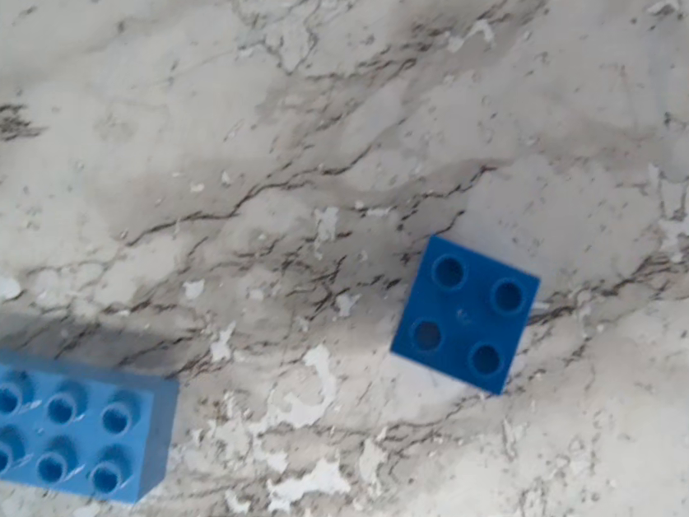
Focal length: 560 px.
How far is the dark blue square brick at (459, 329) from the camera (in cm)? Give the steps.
True size ~ 3.0 cm
Edge pixels: (442, 372), (489, 259)
Apparent size = sqrt((489 - 442)**2 + (372 - 259)**2) = 122 px
Depth = focal length * true size / apparent size = 560 * 3.0 / 122 = 13.8 cm
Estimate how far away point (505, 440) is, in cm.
18.3
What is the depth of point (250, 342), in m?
0.183
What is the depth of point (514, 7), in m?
0.185
